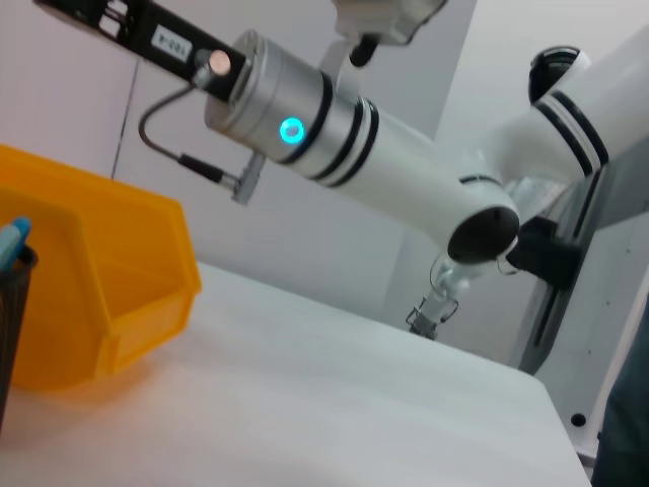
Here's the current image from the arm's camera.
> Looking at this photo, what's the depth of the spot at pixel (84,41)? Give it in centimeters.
about 71.0cm
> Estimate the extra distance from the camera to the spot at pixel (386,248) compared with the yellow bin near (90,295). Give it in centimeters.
about 45.0cm
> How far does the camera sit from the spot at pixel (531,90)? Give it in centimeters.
about 196.8cm
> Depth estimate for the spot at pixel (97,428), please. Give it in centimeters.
about 36.6cm
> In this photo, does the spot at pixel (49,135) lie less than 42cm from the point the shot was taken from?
no
